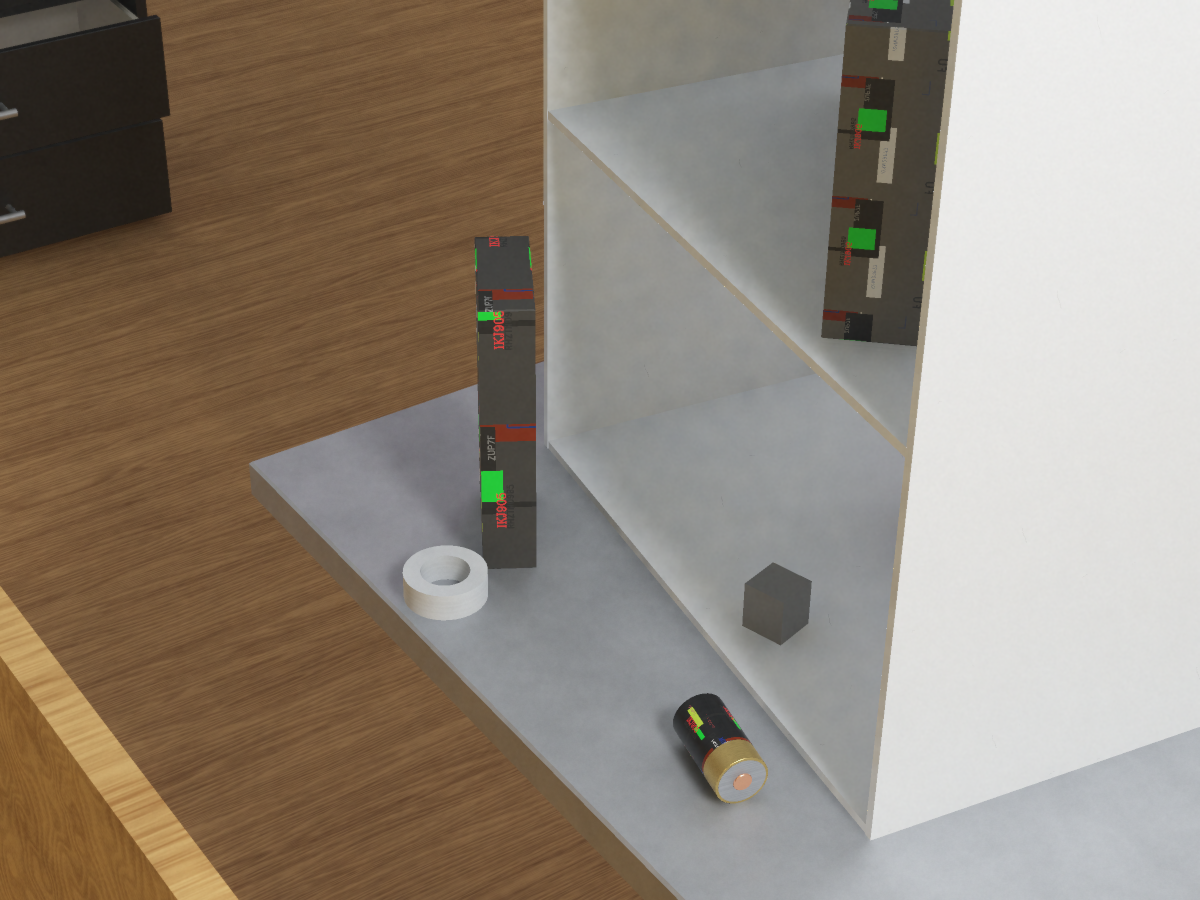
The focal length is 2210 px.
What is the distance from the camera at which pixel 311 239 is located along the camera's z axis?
3.071m

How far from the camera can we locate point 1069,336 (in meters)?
1.100

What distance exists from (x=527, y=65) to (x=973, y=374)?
2571mm

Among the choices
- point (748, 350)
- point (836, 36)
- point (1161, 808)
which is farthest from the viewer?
point (748, 350)

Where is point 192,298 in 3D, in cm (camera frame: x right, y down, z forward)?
(-54.0, -20.1, 293.1)

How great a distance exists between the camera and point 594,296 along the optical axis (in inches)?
59.52

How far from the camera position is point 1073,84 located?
1.015 meters

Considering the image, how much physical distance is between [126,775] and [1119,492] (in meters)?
0.547

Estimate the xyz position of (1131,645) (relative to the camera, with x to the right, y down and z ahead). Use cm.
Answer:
(30.1, 11.1, 125.2)

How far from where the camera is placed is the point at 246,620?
92.98 inches

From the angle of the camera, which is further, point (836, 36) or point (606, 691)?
point (836, 36)

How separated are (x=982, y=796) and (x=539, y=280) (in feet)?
5.897

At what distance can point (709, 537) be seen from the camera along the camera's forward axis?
4.810 feet

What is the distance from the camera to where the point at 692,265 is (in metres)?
1.536

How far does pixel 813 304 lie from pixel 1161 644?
0.283 metres

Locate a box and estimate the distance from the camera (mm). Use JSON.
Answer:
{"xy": [885, 168], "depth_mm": 1125}

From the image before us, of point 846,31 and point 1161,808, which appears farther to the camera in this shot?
point 1161,808

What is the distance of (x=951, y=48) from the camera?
978 millimetres
